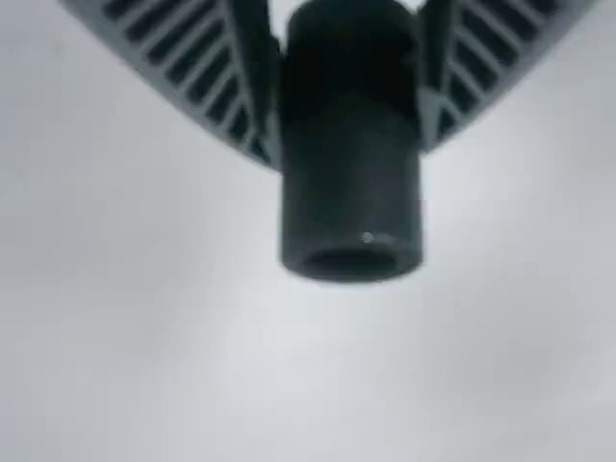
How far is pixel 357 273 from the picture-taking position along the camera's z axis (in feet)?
0.243

